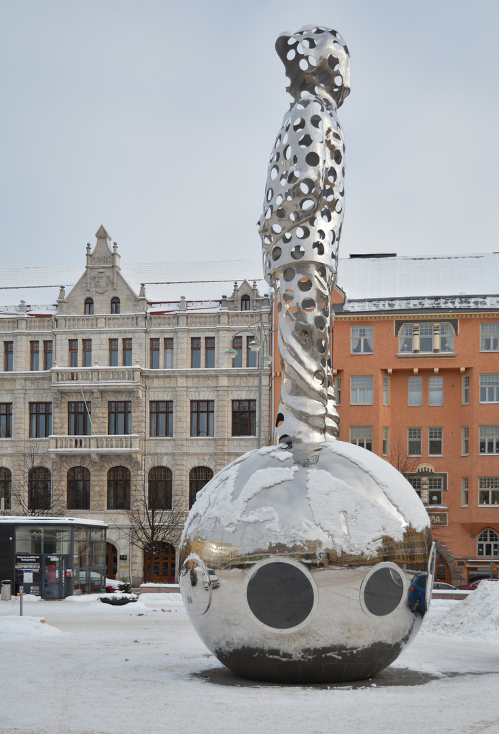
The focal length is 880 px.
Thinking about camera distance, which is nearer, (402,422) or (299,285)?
(299,285)

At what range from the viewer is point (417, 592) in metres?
9.27

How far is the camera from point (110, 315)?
1935 inches

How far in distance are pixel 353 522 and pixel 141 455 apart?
1576 inches

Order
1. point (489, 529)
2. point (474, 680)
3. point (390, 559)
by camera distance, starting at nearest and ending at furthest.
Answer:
point (390, 559) → point (474, 680) → point (489, 529)

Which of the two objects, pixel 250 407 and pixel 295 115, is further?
pixel 250 407

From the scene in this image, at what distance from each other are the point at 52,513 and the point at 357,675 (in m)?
40.1

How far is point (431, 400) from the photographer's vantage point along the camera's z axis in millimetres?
47188

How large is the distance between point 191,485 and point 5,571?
55.3 ft

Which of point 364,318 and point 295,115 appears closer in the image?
point 295,115

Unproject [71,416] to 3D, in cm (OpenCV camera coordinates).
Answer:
(-989, 274, 4909)

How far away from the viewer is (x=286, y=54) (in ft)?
37.0

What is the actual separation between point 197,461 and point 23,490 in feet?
31.9

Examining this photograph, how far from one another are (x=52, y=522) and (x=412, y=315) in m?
22.4

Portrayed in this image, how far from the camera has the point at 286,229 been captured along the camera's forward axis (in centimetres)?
1062

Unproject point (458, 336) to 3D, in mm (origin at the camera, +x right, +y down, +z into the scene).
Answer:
(10864, -1608, 45875)

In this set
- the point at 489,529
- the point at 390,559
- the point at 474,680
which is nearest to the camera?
the point at 390,559

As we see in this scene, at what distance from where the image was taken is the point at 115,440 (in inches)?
1876

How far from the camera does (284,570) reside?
28.6 feet

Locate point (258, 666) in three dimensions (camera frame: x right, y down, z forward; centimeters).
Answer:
(9, 307, 905)

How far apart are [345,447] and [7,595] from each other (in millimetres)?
22101

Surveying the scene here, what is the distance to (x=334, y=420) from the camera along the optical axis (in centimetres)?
1050

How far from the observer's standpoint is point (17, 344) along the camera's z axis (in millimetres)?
49438
